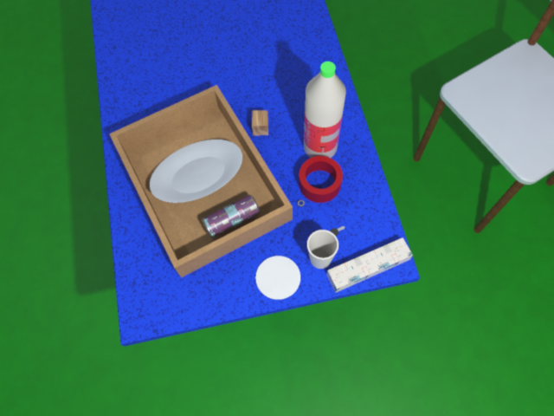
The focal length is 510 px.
The surface at 371,119 from the bottle near 323,112, distance? Report lengths in meters.

I'd say 1.16 meters.

The surface at 288,243 from the can near 230,216, distance? Report lengths in meters.

I'd say 0.15 meters.

The surface at 452,30 from the box near 369,264, distance? Report lengths in meters.

I'd say 1.70 meters.

The surface at 405,276 from the surface at 55,271, distance? Report lengths in meters.

I'd say 1.41 meters.

The surface at 274,339 from the surface at 119,308, distance? Report lengths in meters.

I'd say 0.81 meters.

